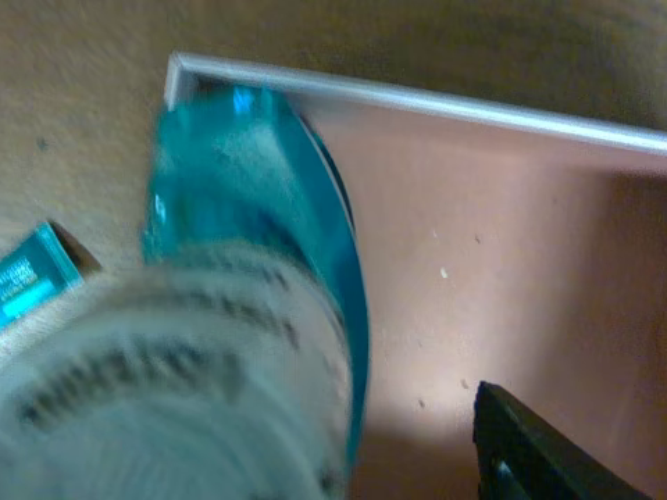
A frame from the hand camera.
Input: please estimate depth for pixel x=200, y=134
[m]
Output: 0.093m
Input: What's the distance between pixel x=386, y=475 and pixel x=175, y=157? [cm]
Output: 19.4cm
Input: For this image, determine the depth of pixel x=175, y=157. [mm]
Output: 92mm
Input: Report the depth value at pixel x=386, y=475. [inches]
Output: 8.8in
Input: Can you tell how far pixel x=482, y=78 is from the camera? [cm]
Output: 19.2cm
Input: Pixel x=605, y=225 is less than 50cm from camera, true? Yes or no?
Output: yes
